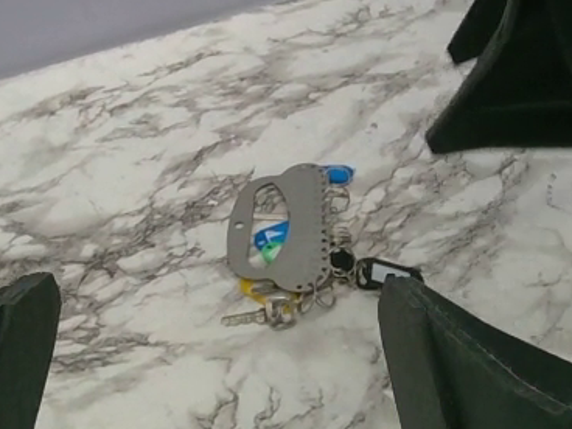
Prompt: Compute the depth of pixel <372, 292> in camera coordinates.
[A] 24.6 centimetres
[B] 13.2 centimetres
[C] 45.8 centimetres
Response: C

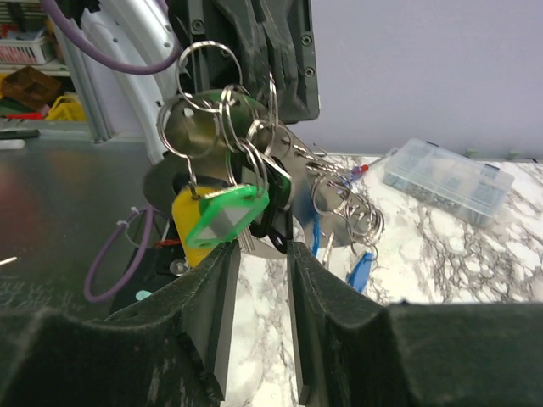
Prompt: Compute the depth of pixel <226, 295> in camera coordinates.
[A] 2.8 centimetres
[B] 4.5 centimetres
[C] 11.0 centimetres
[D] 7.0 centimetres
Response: C

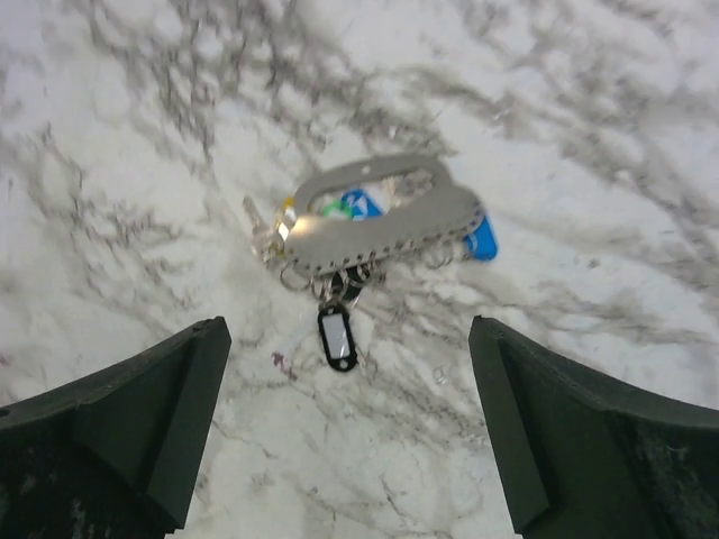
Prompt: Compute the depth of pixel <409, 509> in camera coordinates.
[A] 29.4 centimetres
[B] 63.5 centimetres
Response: A

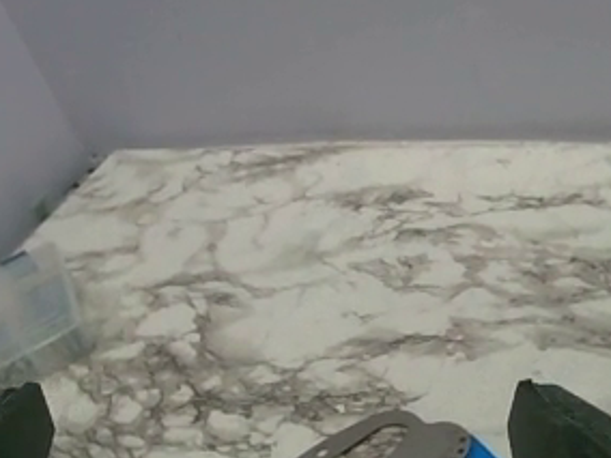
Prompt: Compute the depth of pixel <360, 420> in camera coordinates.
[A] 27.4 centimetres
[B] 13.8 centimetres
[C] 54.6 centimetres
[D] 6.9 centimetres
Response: C

